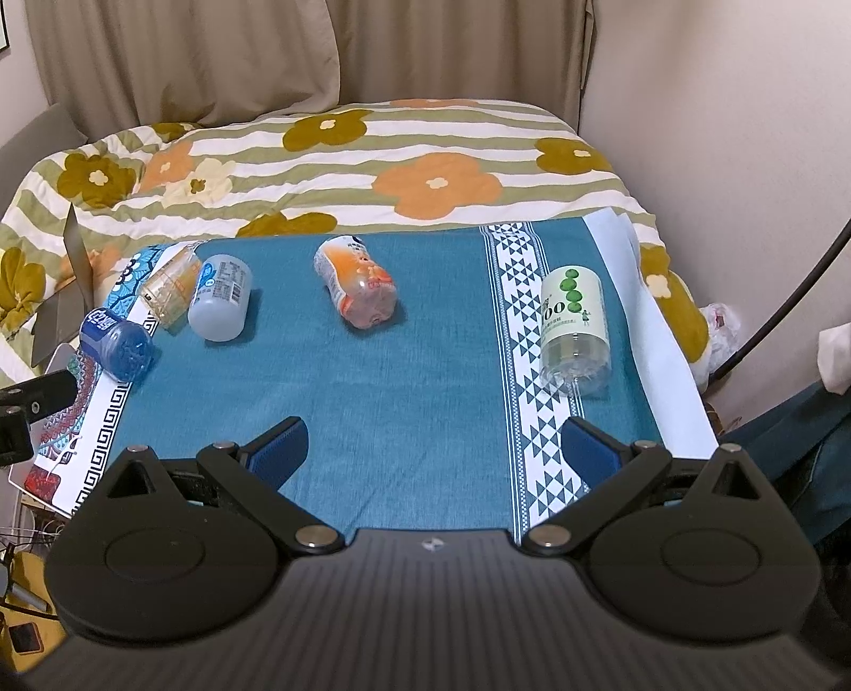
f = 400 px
the orange cup at (358, 290) span across ... 54 millimetres
true length of the orange cup at (358, 290) ... 99 millimetres
the green-dotted cup at (575, 325) camera depth ... 311 millimetres
